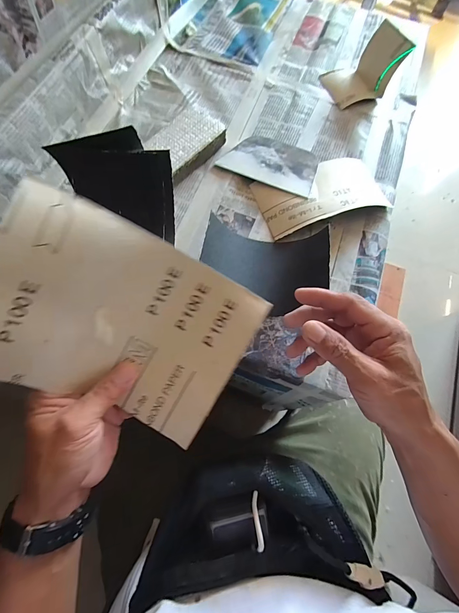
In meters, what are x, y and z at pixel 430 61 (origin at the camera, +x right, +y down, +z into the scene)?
(0.907, -1.104, 1.346)

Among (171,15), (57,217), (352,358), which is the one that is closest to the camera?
(57,217)

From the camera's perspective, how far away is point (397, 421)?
24.6 cm

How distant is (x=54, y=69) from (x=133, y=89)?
151mm

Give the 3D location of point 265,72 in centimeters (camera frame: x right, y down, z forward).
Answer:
(6.4, -41.5, 53.1)

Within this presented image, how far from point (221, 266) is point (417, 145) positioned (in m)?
1.324

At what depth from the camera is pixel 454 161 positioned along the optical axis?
3.751 feet

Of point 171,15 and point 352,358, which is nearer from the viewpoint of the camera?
point 352,358

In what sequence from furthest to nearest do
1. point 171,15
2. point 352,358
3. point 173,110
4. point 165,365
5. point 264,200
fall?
1. point 171,15
2. point 173,110
3. point 264,200
4. point 165,365
5. point 352,358

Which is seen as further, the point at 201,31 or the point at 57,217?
the point at 201,31

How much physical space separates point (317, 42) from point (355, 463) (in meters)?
0.762

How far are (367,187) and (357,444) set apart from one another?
1.335ft

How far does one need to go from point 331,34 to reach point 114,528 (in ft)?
3.117

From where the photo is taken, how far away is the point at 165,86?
502 mm

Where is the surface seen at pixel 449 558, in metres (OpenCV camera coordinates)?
(0.214, 0.244, 0.290)

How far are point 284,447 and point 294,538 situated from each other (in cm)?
23.2

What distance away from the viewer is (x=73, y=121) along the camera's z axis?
0.417 metres

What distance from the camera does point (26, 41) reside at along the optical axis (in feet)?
1.155

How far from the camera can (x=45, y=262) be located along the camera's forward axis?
212mm

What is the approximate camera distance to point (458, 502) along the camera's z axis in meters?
0.260

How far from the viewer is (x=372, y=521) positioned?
460 mm

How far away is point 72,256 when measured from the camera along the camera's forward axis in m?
0.219

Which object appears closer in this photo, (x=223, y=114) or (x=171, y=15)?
(x=223, y=114)
